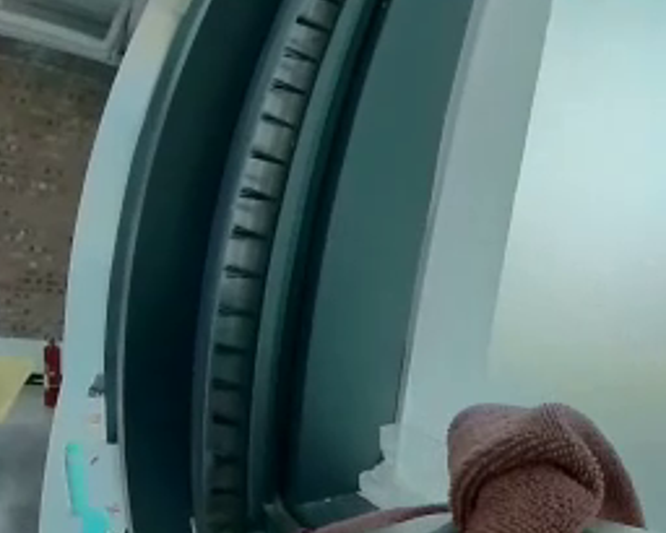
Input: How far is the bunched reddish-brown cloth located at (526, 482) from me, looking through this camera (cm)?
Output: 7.2 centimeters.
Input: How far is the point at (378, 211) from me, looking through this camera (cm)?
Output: 17.3 centimeters.
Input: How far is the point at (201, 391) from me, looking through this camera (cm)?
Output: 16.3 centimeters.
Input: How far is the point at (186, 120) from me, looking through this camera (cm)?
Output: 18.0 centimeters.
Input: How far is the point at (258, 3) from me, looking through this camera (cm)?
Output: 18.4 centimeters.
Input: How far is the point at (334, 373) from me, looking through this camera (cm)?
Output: 16.8 centimeters.
